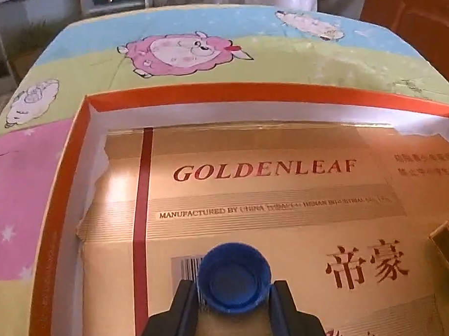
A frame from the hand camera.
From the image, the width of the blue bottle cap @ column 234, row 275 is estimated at 3 centimeters.
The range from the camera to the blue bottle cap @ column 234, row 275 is 12 centimeters.
